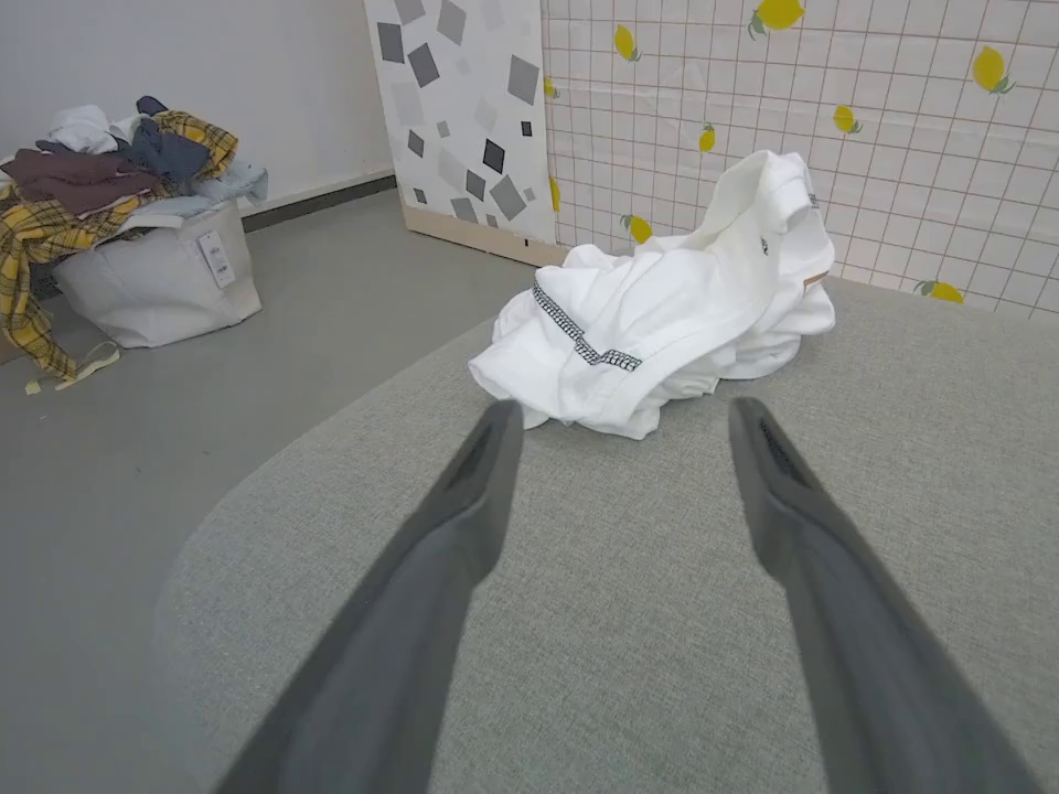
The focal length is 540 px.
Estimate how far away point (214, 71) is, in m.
1.43
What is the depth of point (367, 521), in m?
0.28
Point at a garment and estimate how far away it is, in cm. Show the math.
Pixel: (86, 180)
Edge pixels: (75, 214), (81, 155)
Span in pixels = √((81 − 75)² + (214 − 155)²) = 59 px
Actual span ≈ 10.3 cm
Distance = focal length × actual span ÷ span in pixels = 540 × 10.3 ÷ 59 = 94.3 cm
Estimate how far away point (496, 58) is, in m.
1.16
